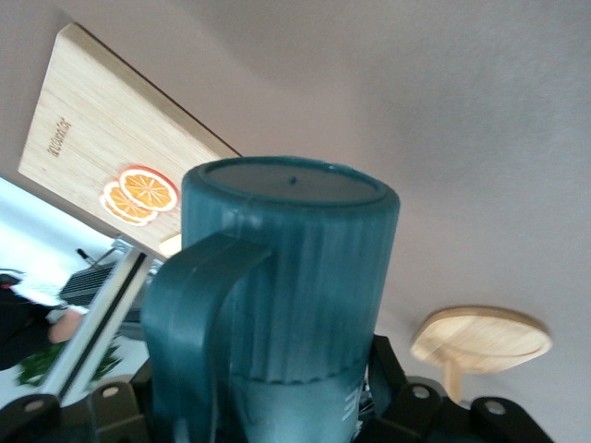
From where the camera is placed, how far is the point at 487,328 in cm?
41.7

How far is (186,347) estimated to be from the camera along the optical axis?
0.082 m

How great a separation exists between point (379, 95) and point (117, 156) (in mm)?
237

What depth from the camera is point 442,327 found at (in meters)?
0.447

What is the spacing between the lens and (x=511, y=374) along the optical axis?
1.773ft

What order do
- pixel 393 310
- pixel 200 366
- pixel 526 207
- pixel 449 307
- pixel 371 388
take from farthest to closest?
pixel 393 310 → pixel 449 307 → pixel 526 207 → pixel 371 388 → pixel 200 366

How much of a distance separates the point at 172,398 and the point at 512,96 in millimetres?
224

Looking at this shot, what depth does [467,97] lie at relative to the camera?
20.9cm

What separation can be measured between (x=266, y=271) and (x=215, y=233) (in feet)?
0.061

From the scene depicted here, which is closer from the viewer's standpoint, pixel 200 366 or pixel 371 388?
pixel 200 366

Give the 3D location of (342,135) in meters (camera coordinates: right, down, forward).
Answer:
(0.031, -0.065, 0.257)

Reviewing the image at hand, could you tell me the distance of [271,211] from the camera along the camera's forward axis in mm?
97

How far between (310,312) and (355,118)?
17.3cm

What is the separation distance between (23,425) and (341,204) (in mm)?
102

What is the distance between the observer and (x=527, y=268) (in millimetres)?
324

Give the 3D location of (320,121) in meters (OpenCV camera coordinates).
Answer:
(0.016, -0.073, 0.252)

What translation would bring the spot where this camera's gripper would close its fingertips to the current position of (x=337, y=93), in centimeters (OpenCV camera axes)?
(3.6, -14.7, 6.6)

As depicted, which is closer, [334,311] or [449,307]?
[334,311]

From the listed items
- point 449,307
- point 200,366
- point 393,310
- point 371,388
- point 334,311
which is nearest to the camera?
point 200,366

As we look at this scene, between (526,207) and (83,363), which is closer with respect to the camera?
(526,207)

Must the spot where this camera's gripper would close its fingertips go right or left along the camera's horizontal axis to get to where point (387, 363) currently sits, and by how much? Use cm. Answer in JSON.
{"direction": "right", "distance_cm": 4.3}

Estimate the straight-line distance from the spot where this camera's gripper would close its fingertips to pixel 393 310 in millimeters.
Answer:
336

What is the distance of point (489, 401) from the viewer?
0.102m

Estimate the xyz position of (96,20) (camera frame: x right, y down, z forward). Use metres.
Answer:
(-0.133, -0.135, 0.233)

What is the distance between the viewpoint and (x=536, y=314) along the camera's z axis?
384mm

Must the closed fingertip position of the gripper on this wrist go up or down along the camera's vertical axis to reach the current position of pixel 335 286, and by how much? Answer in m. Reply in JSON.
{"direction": "up", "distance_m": 0.044}

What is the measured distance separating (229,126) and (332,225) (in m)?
0.207
